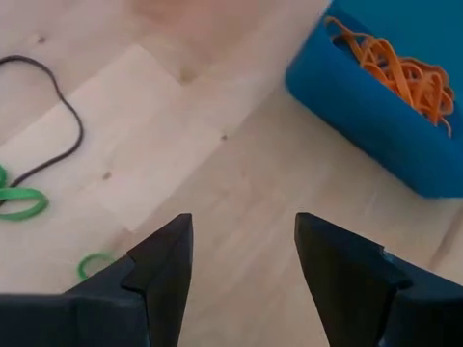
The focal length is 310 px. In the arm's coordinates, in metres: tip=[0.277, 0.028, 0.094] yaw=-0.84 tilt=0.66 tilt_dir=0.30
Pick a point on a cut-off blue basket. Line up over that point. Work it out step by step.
Cut-off blue basket: at (449, 33)
Going straight down, the gripper lands at: (182, 241)
Gap right in the image ≈ 0.208 m
Gap up in the image ≈ 0.166 m
Image right, in the arm's axes = (cos(yaw), sin(yaw)) = (cos(-0.84), sin(-0.84)) = (0.667, -0.745)
Image up, in the arm's axes = (-sin(yaw), cos(yaw)) = (0.745, 0.667)
Move = gap right × image right + gap up × image up = 0.208 × (0.667, -0.745) + 0.166 × (0.745, 0.667) = (0.262, -0.044) m
Goal = tip + move = (0.277, 0.028) + (0.262, -0.044) = (0.539, -0.016) m
Distance to move = √(0.262² + (-0.044)²) = 0.266 m
Lined up to begin with (within 0.02 m)? 0.266 ≥ 0.02, so no
